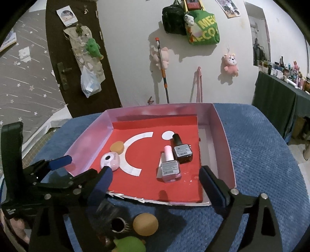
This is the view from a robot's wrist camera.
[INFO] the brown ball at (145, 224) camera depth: 13.5 cm.
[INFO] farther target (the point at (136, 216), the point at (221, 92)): The point at (221, 92).
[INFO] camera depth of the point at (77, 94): 86.4 cm.
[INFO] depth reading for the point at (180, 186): 19.0 cm.
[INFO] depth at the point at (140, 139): 31.3 cm.
